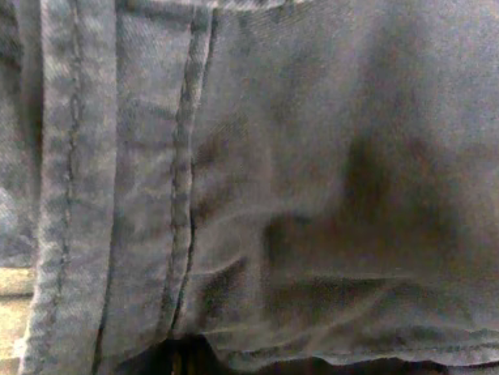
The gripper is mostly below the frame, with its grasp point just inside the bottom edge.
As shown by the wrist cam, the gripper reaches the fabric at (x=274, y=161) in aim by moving up.
